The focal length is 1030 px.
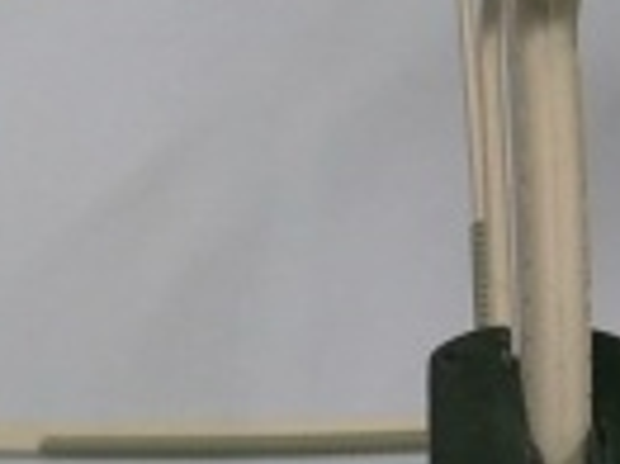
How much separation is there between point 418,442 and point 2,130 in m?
0.24

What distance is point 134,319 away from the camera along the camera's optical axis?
1.247ft

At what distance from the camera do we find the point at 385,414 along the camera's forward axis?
0.34m

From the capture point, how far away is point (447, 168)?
0.42 m

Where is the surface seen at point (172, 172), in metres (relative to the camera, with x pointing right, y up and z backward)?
(-0.054, 0.023, -0.432)

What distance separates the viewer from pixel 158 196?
0.42 metres

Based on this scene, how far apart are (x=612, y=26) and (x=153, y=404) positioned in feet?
0.92

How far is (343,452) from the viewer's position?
33.3 cm

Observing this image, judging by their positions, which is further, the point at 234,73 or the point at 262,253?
the point at 234,73

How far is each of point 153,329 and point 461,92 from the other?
0.572ft

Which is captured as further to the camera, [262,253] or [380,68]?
[380,68]

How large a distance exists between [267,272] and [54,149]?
0.384 ft

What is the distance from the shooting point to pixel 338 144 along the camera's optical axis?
43.8 cm

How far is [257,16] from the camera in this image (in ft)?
1.66

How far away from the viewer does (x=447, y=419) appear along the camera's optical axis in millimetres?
87

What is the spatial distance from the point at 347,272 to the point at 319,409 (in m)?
0.06

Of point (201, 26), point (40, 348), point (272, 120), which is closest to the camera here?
point (40, 348)

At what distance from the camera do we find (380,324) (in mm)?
368

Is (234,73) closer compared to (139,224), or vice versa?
(139,224)

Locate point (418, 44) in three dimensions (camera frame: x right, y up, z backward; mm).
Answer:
(51, 85, -481)

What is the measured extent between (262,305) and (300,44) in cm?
15.6

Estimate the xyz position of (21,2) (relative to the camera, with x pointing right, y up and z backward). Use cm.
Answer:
(-13.5, 10.8, -52.3)

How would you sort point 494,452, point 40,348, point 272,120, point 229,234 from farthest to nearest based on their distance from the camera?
point 272,120, point 229,234, point 40,348, point 494,452
